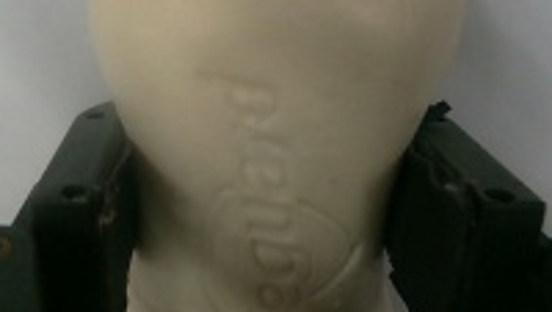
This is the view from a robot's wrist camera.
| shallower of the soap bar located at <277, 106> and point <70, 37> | The soap bar located at <277, 106>. |
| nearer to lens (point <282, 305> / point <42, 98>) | Point <282, 305>. |
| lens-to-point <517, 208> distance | 71 mm. |
